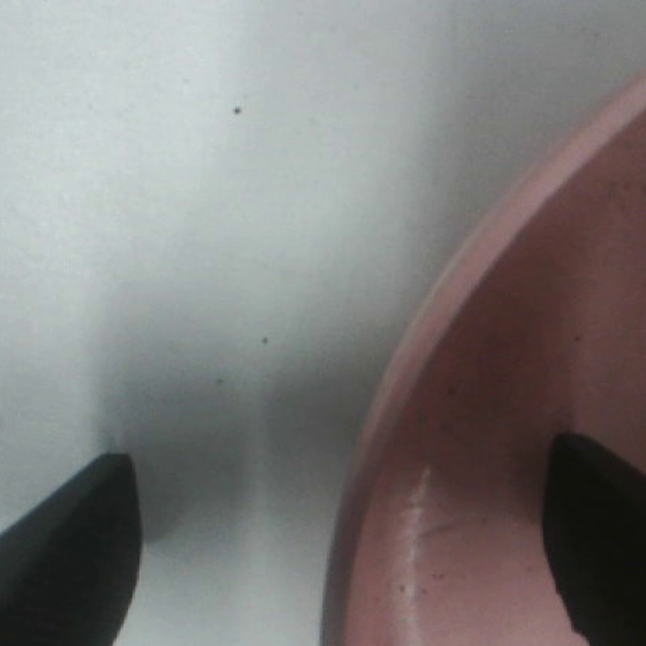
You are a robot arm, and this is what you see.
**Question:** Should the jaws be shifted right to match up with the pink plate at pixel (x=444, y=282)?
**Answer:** Yes.

